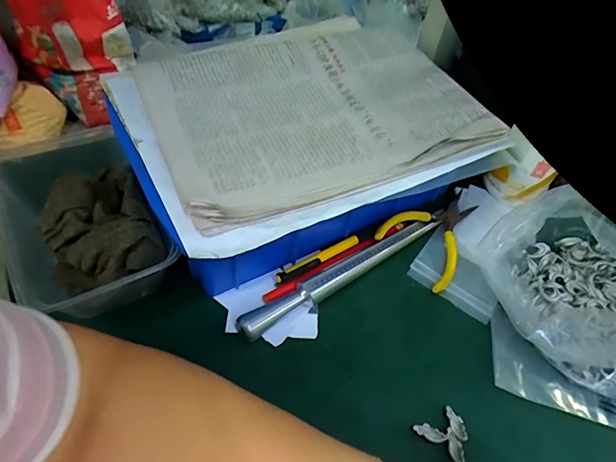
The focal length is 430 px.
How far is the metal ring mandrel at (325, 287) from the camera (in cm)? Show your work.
Opposite edges: (239, 330), (438, 222)
Physical span across the view ≈ 20.0 cm
Apparent span = sqrt((438 - 239)^2 + (330 - 222)^2) = 226 px
Distance = focal length * physical span / apparent span = 430 * 20.0 / 226 = 38.1 cm
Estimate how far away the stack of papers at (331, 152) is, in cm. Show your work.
Opposite edges: (184, 249), (506, 126)
Physical span across the view ≈ 29.3 cm
Apparent span = sqrt((506 - 184)^2 + (249 - 126)^2) = 345 px
Distance = focal length * physical span / apparent span = 430 * 29.3 / 345 = 36.5 cm
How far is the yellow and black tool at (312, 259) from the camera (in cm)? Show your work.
Opposite edges: (276, 280), (357, 238)
Physical span across the view ≈ 8.2 cm
Apparent span = sqrt((357 - 276)^2 + (280 - 238)^2) = 91 px
Distance = focal length * physical span / apparent span = 430 * 8.2 / 91 = 38.7 cm
